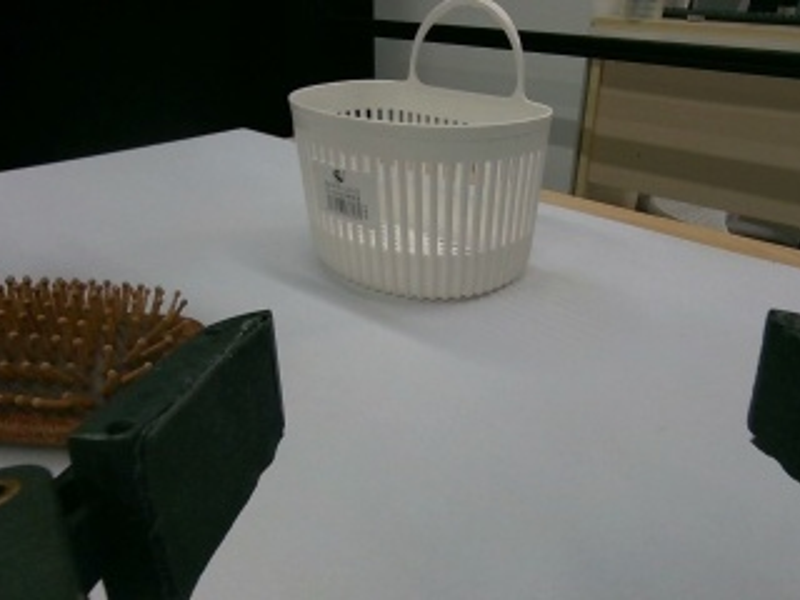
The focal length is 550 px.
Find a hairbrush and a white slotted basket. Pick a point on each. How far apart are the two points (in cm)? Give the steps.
Hairbrush: pixel (48, 358), depth ≈ 21.0 cm
White slotted basket: pixel (423, 188), depth ≈ 27.7 cm
Offset across the image ≈ 16.2 cm
Depth offset = 27.7 − 21.0 = 6.7 cm
Total distance = √(offset across the image² + depth offset²) = √(16.2² + 6.7²) = 17.5 cm
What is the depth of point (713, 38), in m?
1.155
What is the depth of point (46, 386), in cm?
20.3
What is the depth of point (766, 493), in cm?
19.7
